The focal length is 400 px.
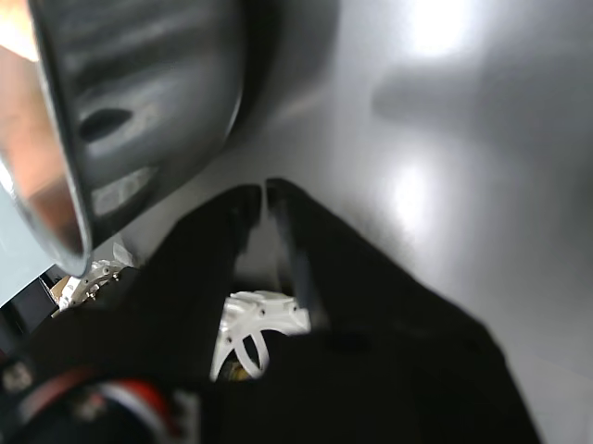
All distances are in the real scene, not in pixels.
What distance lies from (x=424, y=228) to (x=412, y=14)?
3.56 inches

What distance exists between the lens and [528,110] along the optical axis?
4.30 inches

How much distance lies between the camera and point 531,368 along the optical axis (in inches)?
6.38

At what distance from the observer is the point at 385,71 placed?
5.36 inches

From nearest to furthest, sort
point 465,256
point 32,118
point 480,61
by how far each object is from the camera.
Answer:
point 480,61, point 465,256, point 32,118

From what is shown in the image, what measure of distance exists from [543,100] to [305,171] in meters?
0.116

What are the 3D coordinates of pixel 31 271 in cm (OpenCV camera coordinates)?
(-38.4, 7.1, 49.4)

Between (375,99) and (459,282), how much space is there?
0.293 ft

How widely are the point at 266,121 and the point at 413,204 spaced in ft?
0.260

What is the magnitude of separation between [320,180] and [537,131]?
0.104 m

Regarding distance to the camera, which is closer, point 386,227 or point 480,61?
point 480,61

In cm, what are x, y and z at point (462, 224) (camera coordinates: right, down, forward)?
(7.2, 0.0, 15.1)

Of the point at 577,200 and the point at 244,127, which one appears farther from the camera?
the point at 244,127

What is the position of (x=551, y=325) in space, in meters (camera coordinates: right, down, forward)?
(0.121, 0.046, 0.143)

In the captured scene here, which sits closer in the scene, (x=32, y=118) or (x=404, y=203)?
(x=404, y=203)

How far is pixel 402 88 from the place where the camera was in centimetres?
13.6

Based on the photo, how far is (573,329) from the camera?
5.34 inches

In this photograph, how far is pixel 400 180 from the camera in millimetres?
160

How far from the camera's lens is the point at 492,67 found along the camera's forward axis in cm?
11.0

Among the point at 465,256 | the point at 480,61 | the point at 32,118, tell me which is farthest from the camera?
the point at 32,118

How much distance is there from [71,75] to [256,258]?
17.7cm

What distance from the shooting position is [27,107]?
0.754 feet

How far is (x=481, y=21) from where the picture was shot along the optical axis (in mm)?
103
